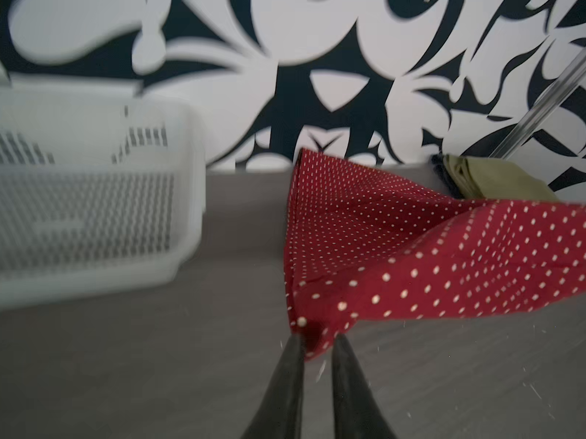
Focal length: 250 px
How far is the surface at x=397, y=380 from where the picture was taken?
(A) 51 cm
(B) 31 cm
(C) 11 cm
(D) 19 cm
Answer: B
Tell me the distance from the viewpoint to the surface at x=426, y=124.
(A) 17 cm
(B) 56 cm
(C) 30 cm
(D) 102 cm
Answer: B
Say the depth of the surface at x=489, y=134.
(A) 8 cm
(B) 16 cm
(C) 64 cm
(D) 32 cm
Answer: C
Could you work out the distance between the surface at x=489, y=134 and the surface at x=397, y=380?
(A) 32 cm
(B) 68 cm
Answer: B
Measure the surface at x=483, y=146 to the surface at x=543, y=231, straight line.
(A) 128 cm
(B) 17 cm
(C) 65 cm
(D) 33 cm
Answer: C
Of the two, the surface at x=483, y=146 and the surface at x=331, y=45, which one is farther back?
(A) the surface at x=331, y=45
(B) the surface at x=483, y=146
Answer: B
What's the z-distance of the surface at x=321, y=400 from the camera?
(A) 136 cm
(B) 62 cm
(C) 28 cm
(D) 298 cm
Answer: C
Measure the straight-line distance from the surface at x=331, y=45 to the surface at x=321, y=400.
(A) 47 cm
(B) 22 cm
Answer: A
